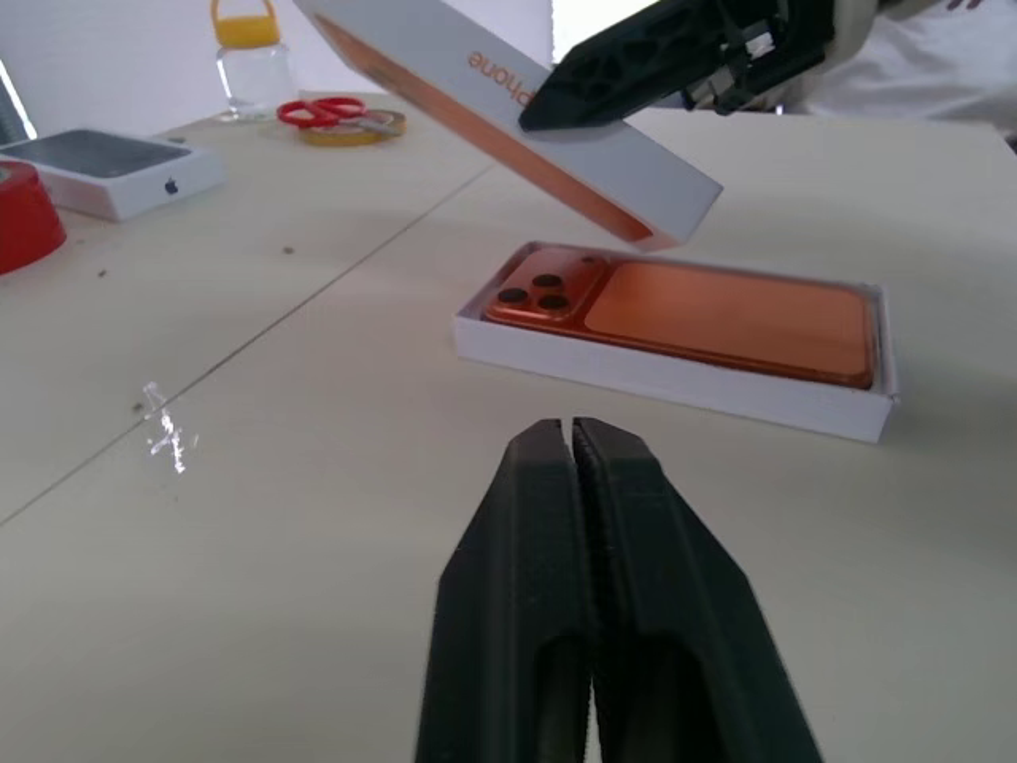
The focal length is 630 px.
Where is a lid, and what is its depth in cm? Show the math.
Pixel: (242, 32)
Opposite edges: (213, 24), (277, 24)
Size in pixels = 277 - 213 = 64 px
Physical size ≈ 6.3 cm
Distance from the camera = focal length · physical size / size in pixels = 630 · 6.3 / 64 = 62.0 cm
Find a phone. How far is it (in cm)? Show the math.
Pixel: (800, 313)
Opposite edges: (502, 283), (874, 341)
Size in pixels = √((874 - 502)² + (341 - 283)²) = 376 px
Physical size ≈ 15.8 cm
Distance from the camera = focal length · physical size / size in pixels = 630 · 15.8 / 376 = 26.5 cm
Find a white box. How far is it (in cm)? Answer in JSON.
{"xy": [828, 409], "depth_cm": 22.8}
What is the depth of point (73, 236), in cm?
43.7
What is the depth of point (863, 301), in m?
0.270
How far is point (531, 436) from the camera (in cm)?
8.8
